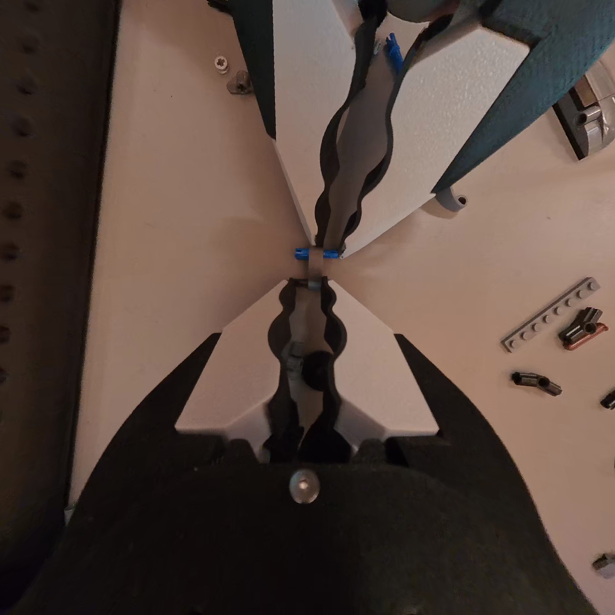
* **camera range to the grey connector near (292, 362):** 15.2 cm
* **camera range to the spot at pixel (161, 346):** 15.7 cm
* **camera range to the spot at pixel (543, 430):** 15.5 cm
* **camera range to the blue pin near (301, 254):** 14.9 cm
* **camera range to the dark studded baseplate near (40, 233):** 13.8 cm
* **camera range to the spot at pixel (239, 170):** 15.7 cm
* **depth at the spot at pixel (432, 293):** 15.6 cm
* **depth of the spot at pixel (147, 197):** 15.7 cm
